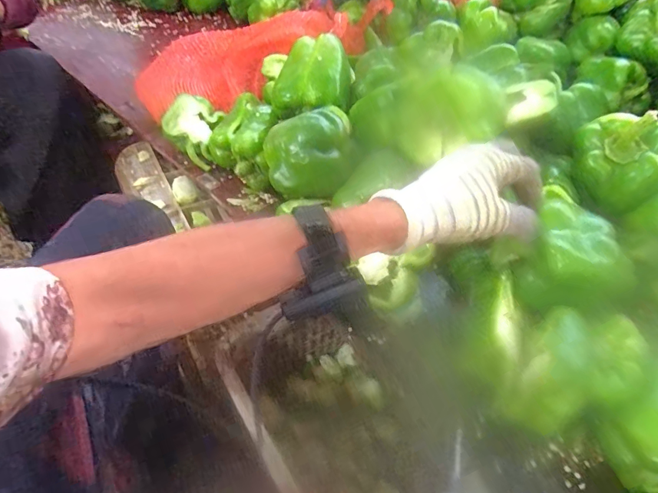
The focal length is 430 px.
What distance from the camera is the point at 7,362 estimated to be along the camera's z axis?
189 millimetres

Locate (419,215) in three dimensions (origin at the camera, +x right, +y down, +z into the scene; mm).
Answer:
(66, -23, 318)

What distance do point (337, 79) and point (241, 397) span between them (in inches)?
14.81

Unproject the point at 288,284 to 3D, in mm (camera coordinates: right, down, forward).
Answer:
(-29, 27, 308)

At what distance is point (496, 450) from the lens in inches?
15.06

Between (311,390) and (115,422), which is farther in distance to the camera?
(311,390)

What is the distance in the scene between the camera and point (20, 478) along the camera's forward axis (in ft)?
1.088

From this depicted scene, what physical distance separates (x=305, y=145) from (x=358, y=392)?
1.306 feet

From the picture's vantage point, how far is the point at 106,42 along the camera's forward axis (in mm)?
815

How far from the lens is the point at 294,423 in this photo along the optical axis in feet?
2.125

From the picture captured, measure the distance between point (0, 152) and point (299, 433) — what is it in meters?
0.625

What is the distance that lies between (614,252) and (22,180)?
0.824 meters

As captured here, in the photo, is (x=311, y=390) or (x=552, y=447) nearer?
(x=552, y=447)

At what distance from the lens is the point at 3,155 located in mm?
660

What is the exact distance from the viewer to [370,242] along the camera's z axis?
315 mm

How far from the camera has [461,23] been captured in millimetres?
611

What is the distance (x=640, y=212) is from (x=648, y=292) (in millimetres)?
126

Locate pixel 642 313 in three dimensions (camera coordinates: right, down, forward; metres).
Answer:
(0.371, 0.080, 0.517)

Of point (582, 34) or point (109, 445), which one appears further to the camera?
point (582, 34)

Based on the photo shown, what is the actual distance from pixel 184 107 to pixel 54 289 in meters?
0.386

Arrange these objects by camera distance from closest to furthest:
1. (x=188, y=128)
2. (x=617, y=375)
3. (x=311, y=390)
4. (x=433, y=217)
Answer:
(x=433, y=217) < (x=617, y=375) < (x=188, y=128) < (x=311, y=390)

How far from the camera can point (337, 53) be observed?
51.2 cm

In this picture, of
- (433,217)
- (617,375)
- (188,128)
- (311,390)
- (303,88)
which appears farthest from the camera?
(311,390)
